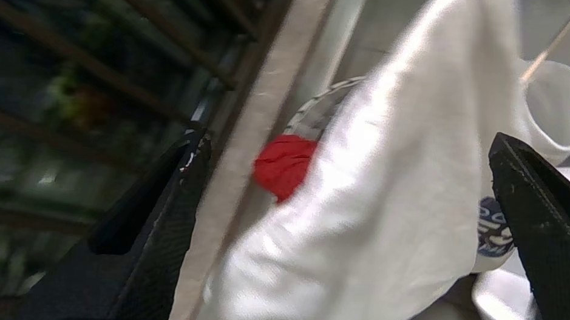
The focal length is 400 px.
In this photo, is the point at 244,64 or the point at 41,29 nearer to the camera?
the point at 41,29

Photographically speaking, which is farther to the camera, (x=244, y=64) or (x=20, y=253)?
(x=244, y=64)

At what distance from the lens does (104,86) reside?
720 mm

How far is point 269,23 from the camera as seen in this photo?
0.955m

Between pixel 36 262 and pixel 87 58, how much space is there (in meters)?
0.372

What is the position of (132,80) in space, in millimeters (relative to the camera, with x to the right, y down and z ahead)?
(-281, -149, 761)

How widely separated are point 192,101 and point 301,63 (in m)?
0.271

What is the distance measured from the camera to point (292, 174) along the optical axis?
0.765 metres

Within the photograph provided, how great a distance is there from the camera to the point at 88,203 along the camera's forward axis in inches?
30.73

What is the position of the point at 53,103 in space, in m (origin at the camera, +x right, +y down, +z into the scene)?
(-0.370, -0.090, 0.665)

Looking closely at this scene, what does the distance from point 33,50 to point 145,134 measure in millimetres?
258

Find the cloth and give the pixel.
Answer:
(388,178)

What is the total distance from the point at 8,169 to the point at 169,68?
13.14 inches

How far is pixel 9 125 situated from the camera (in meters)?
0.619

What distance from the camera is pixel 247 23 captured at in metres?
0.907

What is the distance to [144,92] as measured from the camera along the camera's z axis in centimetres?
76.4

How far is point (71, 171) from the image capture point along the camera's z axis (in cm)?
73.2
